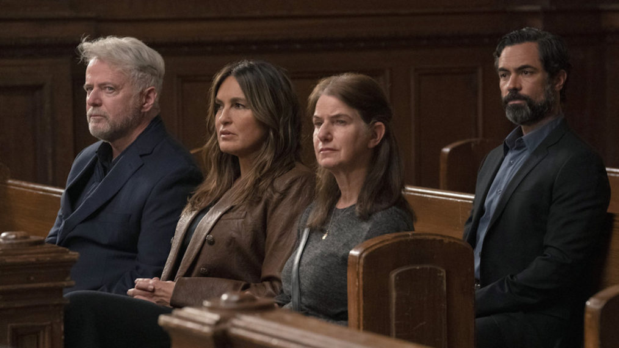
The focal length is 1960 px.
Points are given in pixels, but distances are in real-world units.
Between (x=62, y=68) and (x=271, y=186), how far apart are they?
527cm

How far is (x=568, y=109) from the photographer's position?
12.7m

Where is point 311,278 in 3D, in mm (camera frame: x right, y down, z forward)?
(5, 264, 4949)

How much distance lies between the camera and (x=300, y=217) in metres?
5.44

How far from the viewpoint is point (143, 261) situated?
20.5 feet

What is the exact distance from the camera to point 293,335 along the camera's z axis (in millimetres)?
2854

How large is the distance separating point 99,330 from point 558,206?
4.54 feet

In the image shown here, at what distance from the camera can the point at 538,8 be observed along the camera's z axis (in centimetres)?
1232

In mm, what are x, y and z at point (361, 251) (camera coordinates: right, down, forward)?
(115, 172, 4363)

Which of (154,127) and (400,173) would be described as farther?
(154,127)

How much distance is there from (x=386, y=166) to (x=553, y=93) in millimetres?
1273

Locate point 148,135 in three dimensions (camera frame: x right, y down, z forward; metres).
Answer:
(-0.55, -0.13, 6.73)

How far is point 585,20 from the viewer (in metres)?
12.6

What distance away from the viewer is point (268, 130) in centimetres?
607

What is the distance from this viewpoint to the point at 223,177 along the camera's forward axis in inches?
247

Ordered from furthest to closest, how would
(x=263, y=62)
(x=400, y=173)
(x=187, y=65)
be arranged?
(x=187, y=65)
(x=263, y=62)
(x=400, y=173)

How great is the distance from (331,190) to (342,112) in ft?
0.76

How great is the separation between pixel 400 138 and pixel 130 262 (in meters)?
6.15

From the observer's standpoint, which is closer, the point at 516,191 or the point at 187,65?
the point at 516,191

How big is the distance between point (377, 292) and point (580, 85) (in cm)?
850

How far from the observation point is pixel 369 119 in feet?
17.0

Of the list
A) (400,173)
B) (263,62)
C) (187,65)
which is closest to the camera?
(400,173)
